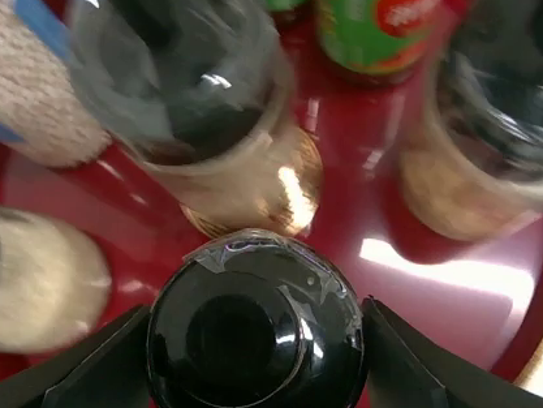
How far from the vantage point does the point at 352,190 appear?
24.6cm

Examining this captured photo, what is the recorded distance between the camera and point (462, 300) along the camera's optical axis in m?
0.23

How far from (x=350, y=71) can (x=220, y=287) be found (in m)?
0.15

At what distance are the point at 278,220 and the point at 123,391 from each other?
0.13 metres

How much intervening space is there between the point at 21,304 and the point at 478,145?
166mm

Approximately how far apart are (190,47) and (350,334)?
0.09 meters

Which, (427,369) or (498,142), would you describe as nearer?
(427,369)

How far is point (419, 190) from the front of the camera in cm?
20.9

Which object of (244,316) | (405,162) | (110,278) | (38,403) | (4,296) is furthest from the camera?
(110,278)

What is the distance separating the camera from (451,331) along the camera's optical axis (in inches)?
8.83

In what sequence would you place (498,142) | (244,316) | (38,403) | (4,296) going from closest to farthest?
(38,403)
(244,316)
(498,142)
(4,296)

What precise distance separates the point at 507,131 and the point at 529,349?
112 mm

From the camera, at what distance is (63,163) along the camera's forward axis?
10.12 inches

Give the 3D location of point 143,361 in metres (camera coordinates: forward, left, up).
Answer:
(0.128, 0.033, -0.040)

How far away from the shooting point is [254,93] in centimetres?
14.9

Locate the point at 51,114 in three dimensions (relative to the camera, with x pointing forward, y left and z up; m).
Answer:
(0.220, 0.093, 0.038)

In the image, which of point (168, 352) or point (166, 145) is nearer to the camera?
point (168, 352)

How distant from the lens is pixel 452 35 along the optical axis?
0.15m

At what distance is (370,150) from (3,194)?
7.46 inches

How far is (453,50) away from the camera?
0.15 meters

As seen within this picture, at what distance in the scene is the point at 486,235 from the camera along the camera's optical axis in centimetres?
21.6

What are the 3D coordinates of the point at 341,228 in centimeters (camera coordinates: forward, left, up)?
(24.2, -3.3, -1.2)
